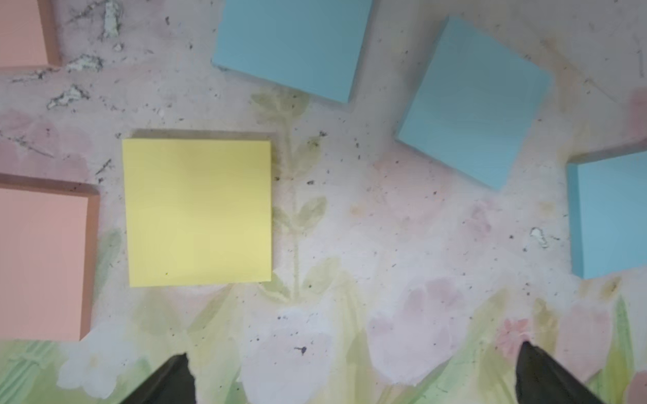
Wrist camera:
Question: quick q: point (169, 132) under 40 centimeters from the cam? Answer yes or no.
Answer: Yes

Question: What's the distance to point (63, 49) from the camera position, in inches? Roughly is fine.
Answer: Roughly 7 inches

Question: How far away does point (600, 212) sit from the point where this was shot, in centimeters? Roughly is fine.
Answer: Roughly 22 centimeters

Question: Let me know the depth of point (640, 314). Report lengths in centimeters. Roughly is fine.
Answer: Roughly 25 centimeters

